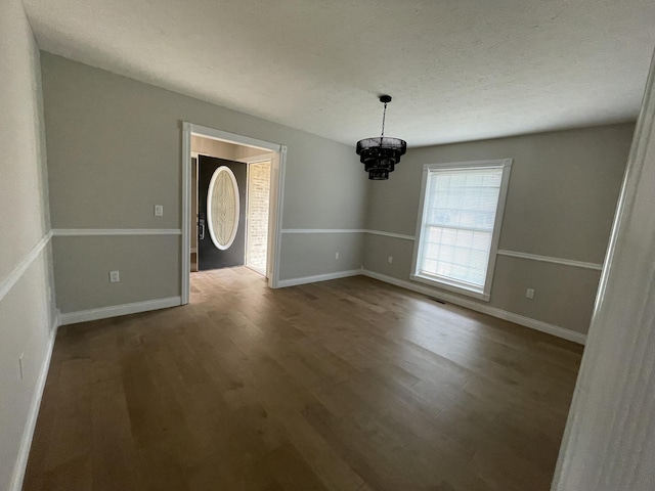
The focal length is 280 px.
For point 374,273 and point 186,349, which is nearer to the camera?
point 186,349

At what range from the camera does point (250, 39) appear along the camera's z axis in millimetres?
1902

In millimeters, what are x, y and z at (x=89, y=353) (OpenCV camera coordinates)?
(-1939, 880, 2242)

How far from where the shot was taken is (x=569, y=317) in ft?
10.4

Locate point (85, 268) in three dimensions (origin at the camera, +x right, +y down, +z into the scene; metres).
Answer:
(-2.36, 0.22, 2.68)

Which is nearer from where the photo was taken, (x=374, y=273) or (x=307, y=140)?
(x=307, y=140)

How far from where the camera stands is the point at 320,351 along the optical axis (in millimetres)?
2521

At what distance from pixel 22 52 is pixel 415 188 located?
4.44m

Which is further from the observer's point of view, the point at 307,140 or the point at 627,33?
the point at 307,140

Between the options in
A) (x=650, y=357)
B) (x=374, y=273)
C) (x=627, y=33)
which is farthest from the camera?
(x=374, y=273)

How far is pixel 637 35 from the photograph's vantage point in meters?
1.56

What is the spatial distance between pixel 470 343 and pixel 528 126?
2.51m

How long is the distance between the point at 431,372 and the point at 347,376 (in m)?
0.73

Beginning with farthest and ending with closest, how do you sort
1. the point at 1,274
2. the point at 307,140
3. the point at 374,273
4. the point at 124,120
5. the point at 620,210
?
1. the point at 374,273
2. the point at 307,140
3. the point at 124,120
4. the point at 1,274
5. the point at 620,210

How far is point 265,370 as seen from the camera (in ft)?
7.16

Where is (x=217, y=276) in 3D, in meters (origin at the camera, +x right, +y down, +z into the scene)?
(-1.87, 0.53, 4.69)

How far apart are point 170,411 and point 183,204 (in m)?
2.18

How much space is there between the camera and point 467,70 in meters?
2.08

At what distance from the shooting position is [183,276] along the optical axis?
3.29 metres

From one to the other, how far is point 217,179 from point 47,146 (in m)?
2.74

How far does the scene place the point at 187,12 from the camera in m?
1.69

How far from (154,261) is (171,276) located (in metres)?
0.26

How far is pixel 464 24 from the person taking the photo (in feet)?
5.28
